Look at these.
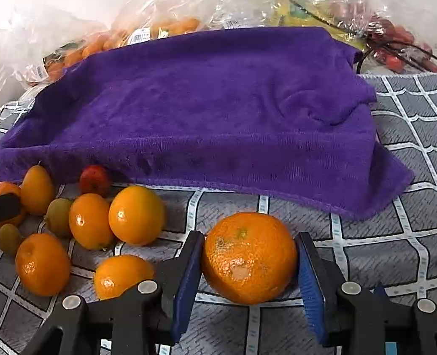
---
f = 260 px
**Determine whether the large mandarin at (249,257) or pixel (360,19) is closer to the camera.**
the large mandarin at (249,257)

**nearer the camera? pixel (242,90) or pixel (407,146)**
pixel (407,146)

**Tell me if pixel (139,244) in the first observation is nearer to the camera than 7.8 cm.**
no

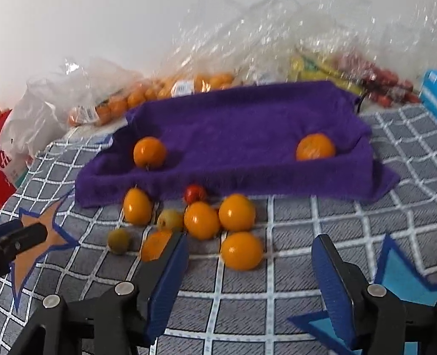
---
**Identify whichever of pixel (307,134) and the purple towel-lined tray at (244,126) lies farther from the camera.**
the purple towel-lined tray at (244,126)

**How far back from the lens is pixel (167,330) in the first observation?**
6.6 cm

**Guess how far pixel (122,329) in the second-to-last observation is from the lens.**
6.0 cm

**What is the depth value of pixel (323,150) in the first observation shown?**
13.1 cm

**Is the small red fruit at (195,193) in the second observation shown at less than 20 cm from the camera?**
no

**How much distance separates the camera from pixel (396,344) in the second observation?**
4.4 cm

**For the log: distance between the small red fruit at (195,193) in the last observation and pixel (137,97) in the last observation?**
35.2 cm

